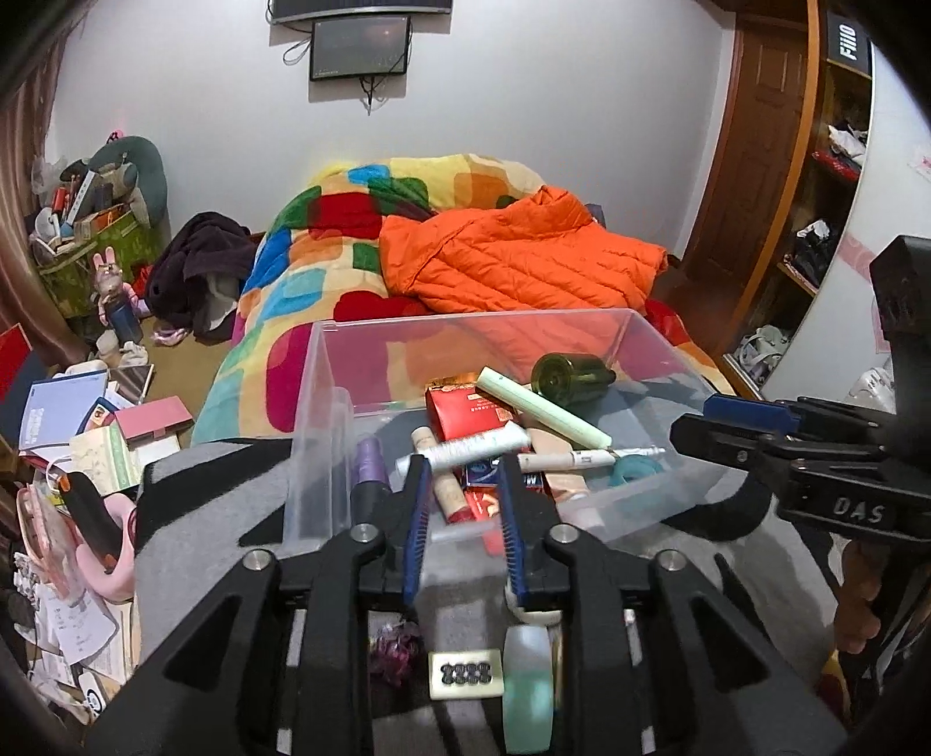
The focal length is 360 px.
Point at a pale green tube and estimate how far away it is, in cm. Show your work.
Location: (542, 410)
Endpoints: (479, 374), (609, 449)
Size in pixels = sqrt((609 - 479)^2 + (449 - 374)^2) = 150 px
Actual size ≈ 10.5 cm
Depth = focal length * actual size / size in pixels = 360 * 10.5 / 150 = 25.2 cm
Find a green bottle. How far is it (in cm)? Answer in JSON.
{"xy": [574, 378], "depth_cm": 24.3}
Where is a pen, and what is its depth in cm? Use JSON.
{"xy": [588, 460], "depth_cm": 21.8}
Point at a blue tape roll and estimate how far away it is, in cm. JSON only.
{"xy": [638, 470], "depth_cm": 21.3}
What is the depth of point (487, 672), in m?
0.120
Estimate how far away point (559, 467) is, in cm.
21.5
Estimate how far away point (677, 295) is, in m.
1.933
